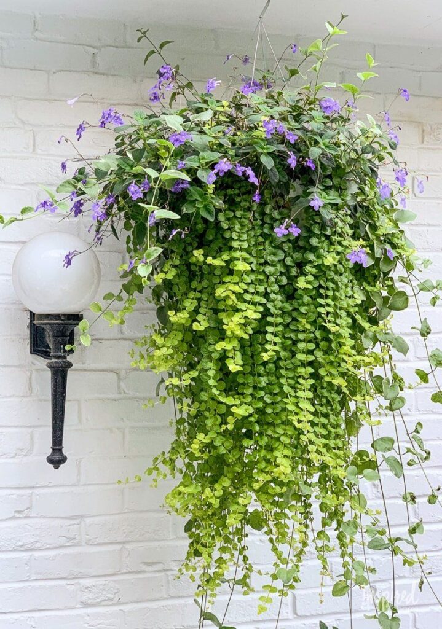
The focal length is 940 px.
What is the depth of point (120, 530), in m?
2.184
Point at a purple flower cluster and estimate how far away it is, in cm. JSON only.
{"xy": [162, 83], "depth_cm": 198.3}
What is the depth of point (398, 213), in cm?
195.3
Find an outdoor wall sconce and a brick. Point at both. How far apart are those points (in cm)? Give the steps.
Outdoor wall sconce: at (55, 309), depth ≈ 198.1 cm
Brick: at (48, 56), depth ≈ 218.0 cm
Difference in the image plane ≈ 59.1 cm
Depth difference = 218.0 − 198.1 = 19.9 cm
Straight-line distance = √(difference in the image plane² + depth difference²) = √(59.1² + 19.9²) = 62.4 cm
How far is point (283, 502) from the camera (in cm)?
184.5
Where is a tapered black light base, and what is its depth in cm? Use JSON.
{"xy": [56, 367], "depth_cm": 202.8}
